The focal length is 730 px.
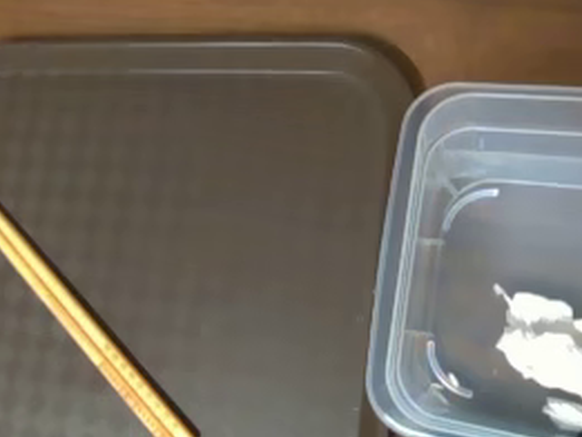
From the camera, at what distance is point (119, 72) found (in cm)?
42.4

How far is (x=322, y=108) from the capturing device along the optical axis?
1.299ft

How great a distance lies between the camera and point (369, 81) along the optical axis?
1.288 ft

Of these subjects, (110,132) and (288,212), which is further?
(110,132)

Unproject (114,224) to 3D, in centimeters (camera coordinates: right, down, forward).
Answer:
(-10.1, 0.3, 40.4)

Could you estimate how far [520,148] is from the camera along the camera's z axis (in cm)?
35.1

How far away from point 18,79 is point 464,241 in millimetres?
282

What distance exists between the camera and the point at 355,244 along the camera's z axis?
1.238ft

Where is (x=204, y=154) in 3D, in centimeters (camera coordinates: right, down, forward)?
(-5.0, -3.5, 40.3)

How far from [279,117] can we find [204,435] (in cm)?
17.5

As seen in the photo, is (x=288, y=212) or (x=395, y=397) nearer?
(x=395, y=397)

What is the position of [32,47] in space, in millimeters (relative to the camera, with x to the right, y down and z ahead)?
(-161, -106, 434)

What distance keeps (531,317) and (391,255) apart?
10.4 cm

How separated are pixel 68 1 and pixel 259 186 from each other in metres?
0.180

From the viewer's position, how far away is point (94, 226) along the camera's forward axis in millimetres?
406

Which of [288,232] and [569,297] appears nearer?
[569,297]

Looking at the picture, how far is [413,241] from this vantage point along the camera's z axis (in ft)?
0.890

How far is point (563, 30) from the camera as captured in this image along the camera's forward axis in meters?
0.384

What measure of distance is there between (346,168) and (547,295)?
114 mm

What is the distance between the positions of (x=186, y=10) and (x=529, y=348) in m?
0.263

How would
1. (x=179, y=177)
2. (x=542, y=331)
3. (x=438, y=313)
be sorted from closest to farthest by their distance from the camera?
(x=542, y=331)
(x=438, y=313)
(x=179, y=177)

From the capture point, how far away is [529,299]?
34.3cm

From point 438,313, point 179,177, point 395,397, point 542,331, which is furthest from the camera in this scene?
point 179,177
